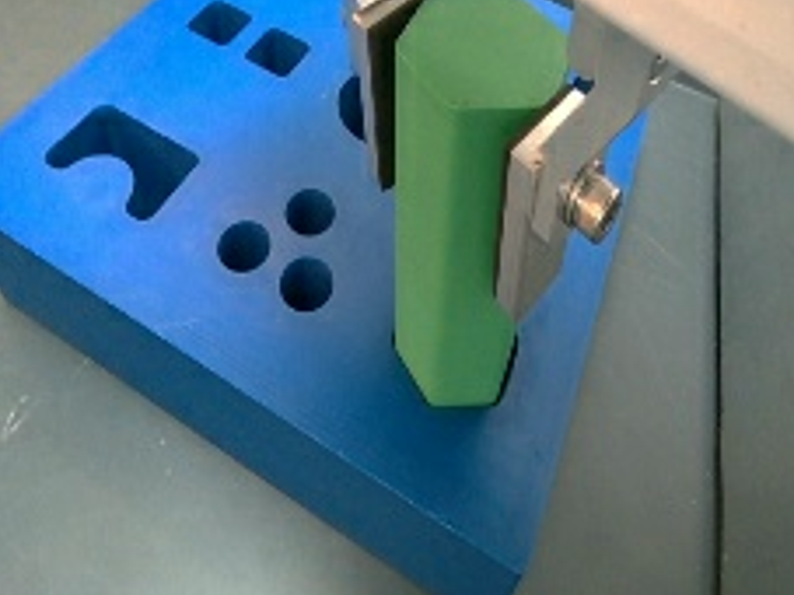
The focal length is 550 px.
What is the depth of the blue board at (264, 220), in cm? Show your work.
Real size ≈ 23.5 cm
Opposite edges: (106, 42), (538, 529)
Apparent size = √((538 - 106)² + (529 - 42)²) = 651 px
Depth = focal length × real size / apparent size = 550 × 23.5 / 651 = 19.9 cm
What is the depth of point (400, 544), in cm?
18.1
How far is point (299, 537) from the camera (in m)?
0.201
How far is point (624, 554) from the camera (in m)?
0.213
